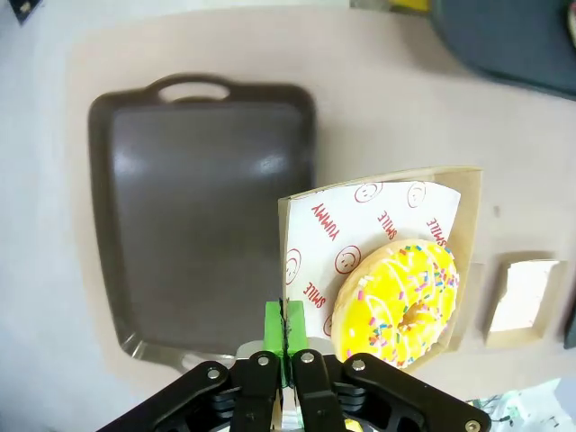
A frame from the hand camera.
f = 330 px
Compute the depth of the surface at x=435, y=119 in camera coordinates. Seen from the camera, the surface at x=435, y=119 lies at a depth of 352 mm.
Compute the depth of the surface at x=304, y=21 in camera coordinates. Seen from the camera, the surface at x=304, y=21 lies at a depth of 331 mm.
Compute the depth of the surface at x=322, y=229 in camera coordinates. Seen from the camera, the surface at x=322, y=229 lies at a depth of 151 mm.
